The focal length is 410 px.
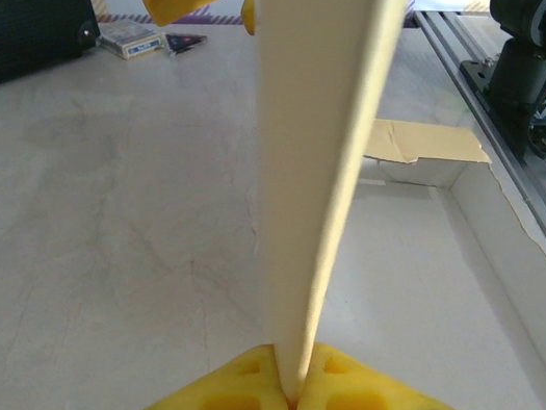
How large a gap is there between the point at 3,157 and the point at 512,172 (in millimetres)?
486

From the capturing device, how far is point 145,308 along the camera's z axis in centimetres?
27.4

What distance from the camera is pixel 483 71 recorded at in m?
0.517

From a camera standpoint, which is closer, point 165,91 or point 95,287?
point 95,287

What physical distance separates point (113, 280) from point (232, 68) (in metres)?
0.346

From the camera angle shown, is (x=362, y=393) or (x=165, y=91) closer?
(x=362, y=393)

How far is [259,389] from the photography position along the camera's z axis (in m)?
0.071

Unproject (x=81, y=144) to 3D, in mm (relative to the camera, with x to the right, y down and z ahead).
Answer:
(-191, -61, 417)

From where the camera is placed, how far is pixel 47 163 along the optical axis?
39.2 centimetres

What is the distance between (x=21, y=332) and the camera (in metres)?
0.262

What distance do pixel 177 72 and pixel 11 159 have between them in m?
0.223

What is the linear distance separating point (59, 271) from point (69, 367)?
80mm

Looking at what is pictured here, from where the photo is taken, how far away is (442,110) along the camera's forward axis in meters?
0.461

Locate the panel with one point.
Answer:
[320,157]

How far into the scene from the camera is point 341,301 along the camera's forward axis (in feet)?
0.866

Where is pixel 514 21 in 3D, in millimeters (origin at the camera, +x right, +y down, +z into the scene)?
(234, -178, 391)

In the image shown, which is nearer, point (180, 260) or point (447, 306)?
point (447, 306)

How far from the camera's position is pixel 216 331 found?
261 millimetres
